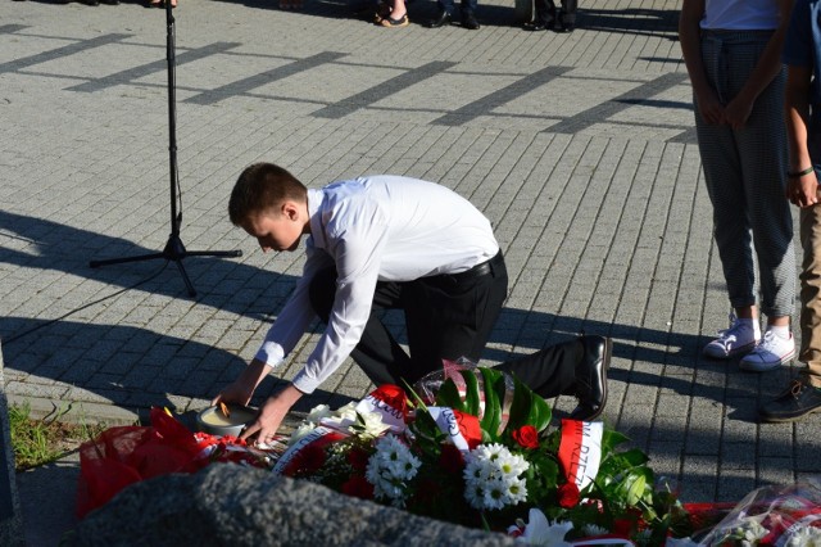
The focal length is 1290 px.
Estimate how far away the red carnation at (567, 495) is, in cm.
333.7
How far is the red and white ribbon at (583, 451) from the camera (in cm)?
345.7
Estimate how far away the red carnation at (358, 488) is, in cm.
337.3
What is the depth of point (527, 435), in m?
3.484
